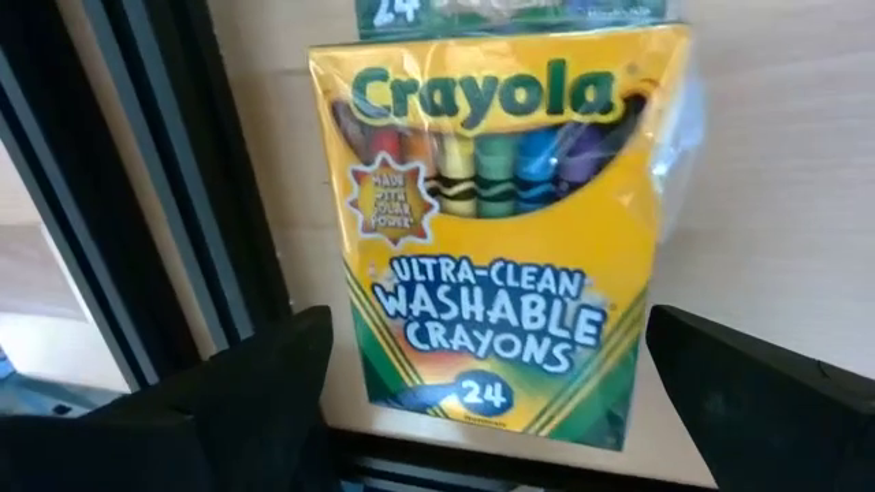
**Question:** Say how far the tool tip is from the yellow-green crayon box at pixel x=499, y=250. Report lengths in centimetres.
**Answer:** 2.4

